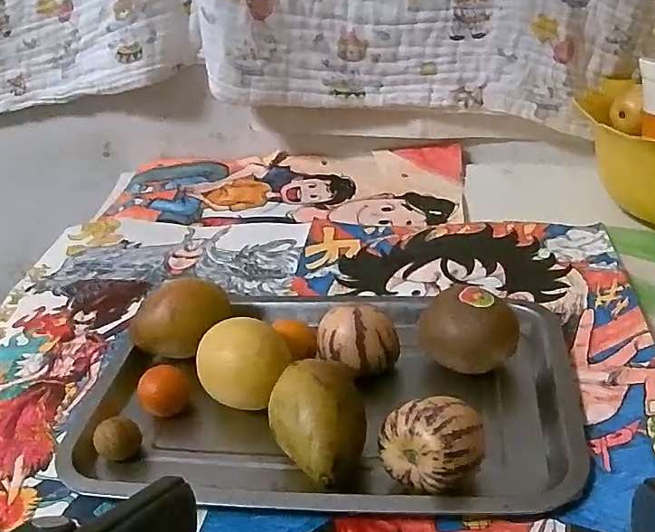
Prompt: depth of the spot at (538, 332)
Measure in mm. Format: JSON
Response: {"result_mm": 444}

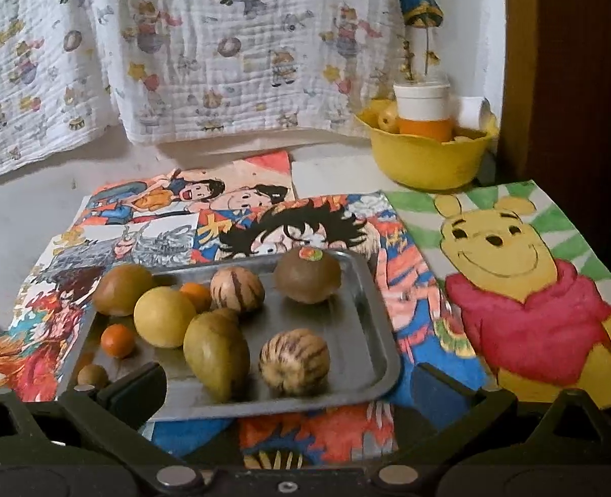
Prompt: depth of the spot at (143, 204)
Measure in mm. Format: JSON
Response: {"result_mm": 586}

